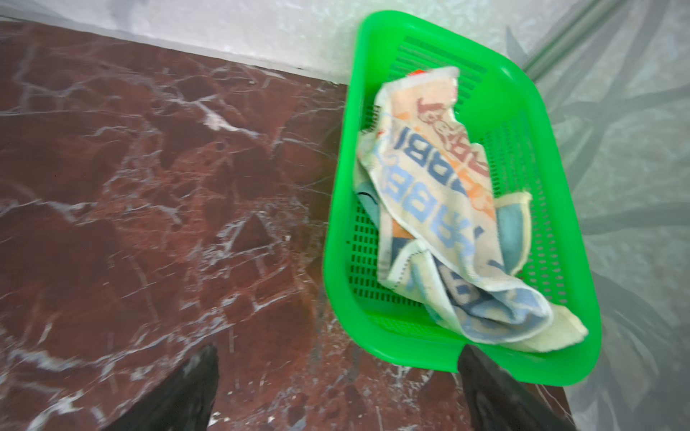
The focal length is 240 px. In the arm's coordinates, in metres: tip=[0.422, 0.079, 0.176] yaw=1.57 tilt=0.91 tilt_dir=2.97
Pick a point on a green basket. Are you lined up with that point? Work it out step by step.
Green basket: at (559, 265)
Where the gripper would land if lowered vertically: (297, 342)
Gap right in the picture ≈ 0.262 m
Gap up in the picture ≈ 0.066 m
Picture right, in the arm's axes = (cos(yaw), sin(yaw)) = (cos(1.57), sin(1.57)) = (0.001, 1.000)
Picture up, in the arm's axes = (-sin(yaw), cos(yaw)) = (-1.000, 0.001)
Move = gap right · picture right + gap up · picture up = 0.262 · (0.001, 1.000) + 0.066 · (-1.000, 0.001) = (-0.066, 0.262) m
Target = tip + move = (0.422, 0.079) + (-0.066, 0.262) = (0.356, 0.341) m
Distance to move = √((-0.066)² + 0.262²) = 0.270 m
Lined up (within 0.02 m)? 0.270 ≥ 0.02, so no
